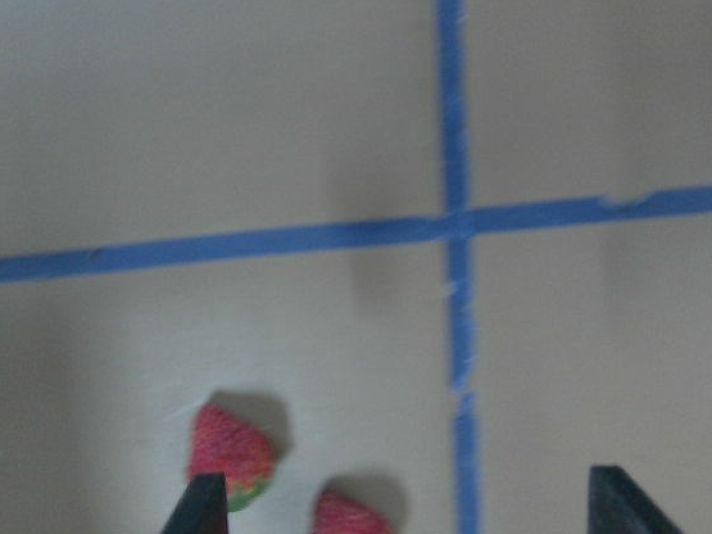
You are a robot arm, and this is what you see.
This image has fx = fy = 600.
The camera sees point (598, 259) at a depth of 22.1 centimetres.
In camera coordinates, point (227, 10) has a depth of 21.8 centimetres.
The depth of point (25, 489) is 24.0 centimetres.
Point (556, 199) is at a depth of 22.0 centimetres.
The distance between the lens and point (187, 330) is 23.0 centimetres.
